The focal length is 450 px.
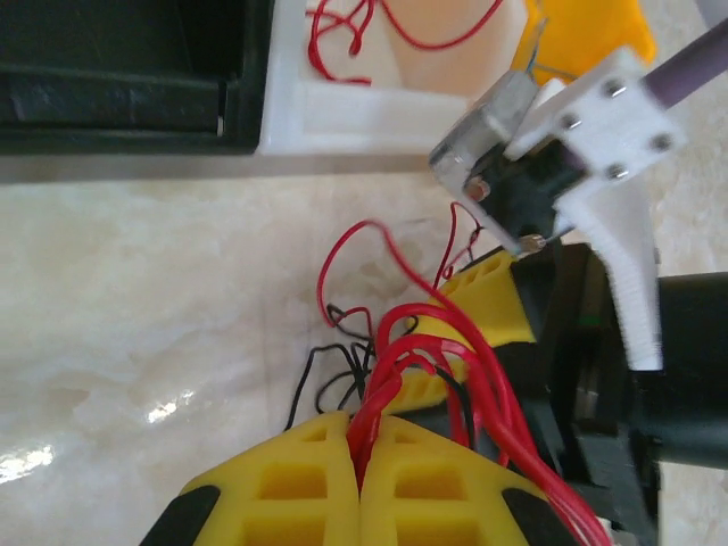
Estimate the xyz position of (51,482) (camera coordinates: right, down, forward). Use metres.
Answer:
(-0.097, 0.065, 0.140)

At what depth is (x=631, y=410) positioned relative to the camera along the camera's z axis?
11.2 cm

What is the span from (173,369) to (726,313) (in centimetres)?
17.4

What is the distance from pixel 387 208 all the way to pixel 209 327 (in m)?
0.11

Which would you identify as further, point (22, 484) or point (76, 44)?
point (76, 44)

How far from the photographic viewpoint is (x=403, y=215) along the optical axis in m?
0.24

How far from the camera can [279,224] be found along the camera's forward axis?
0.20 metres

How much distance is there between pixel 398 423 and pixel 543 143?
7.0 cm

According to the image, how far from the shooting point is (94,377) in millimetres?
153

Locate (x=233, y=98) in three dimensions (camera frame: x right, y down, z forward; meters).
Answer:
(-0.043, -0.063, 0.157)

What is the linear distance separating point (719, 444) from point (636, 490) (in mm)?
28

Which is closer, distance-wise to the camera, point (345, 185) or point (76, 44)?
point (76, 44)

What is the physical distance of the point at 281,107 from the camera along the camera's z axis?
0.548ft

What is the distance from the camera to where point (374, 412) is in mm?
82

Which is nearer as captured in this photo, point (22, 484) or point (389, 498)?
point (389, 498)

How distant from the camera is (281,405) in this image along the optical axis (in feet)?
0.59

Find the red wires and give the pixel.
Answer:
(400,339)

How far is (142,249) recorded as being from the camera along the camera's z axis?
172mm
